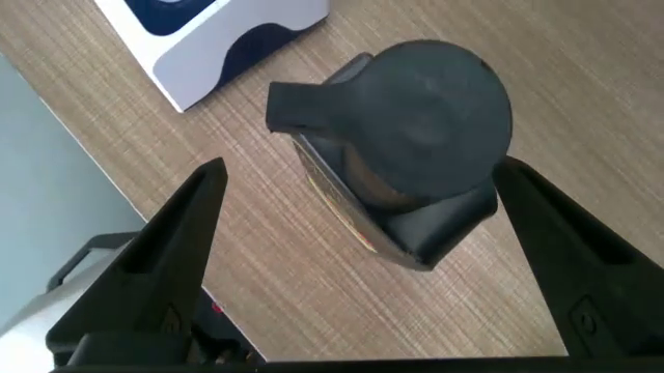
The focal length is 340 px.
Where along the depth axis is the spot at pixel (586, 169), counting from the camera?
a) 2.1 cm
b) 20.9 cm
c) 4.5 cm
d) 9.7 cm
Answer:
b) 20.9 cm
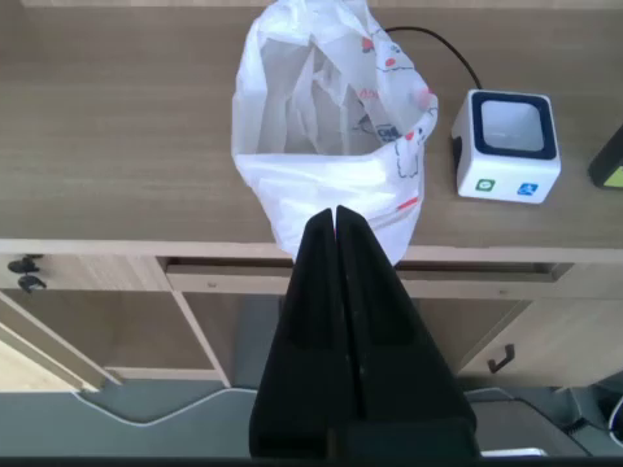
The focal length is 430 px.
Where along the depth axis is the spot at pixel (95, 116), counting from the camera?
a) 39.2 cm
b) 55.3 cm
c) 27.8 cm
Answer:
b) 55.3 cm
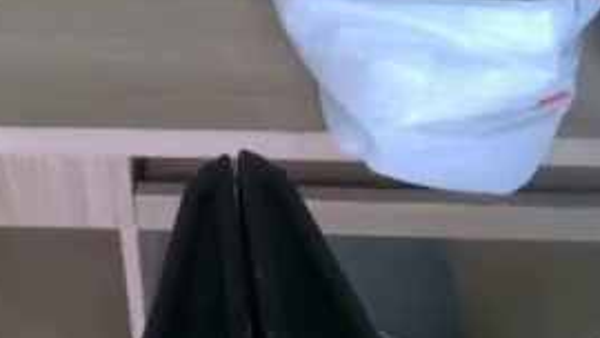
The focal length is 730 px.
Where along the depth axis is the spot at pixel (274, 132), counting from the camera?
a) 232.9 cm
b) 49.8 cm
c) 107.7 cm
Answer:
b) 49.8 cm
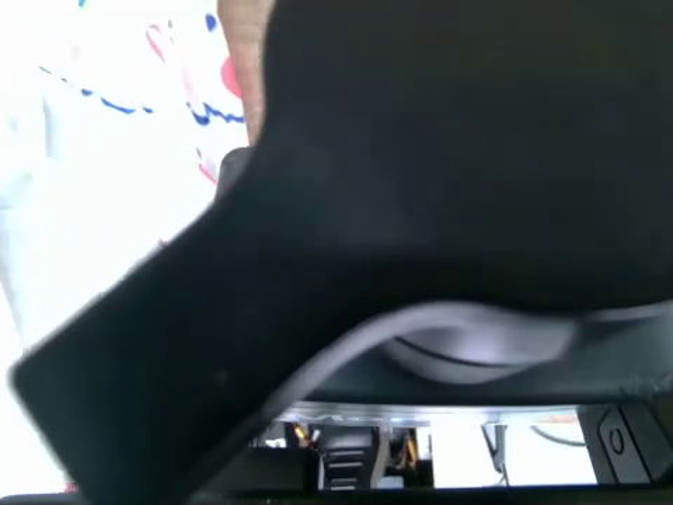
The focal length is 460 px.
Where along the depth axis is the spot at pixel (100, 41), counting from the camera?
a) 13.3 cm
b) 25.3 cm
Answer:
b) 25.3 cm
